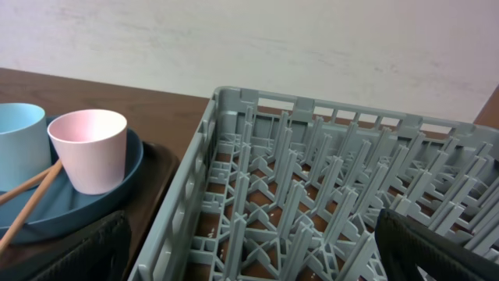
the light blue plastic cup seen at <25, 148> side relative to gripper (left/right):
Left.
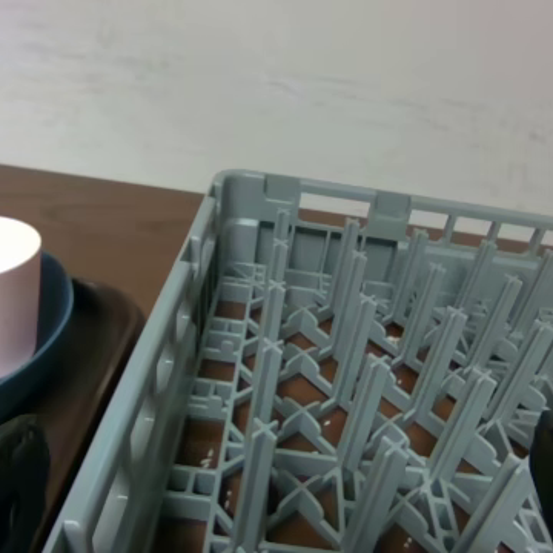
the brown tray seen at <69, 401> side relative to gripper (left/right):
Left.
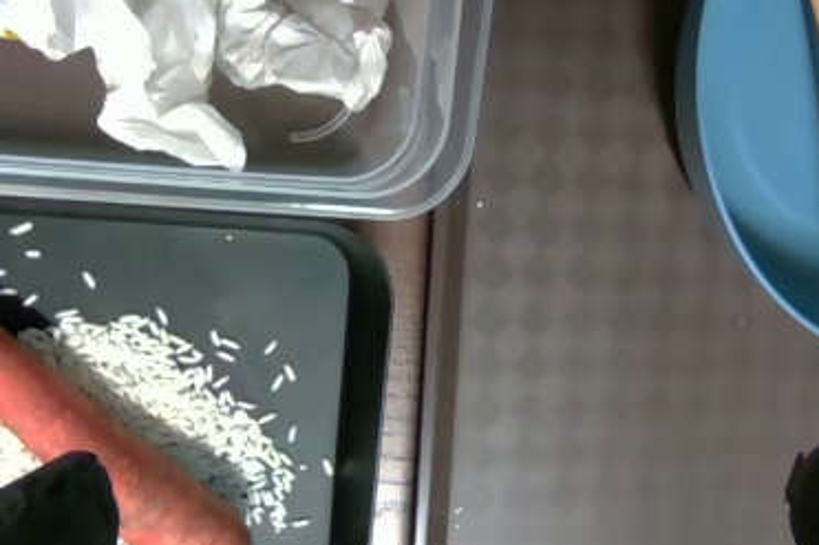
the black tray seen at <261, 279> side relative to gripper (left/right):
Left.
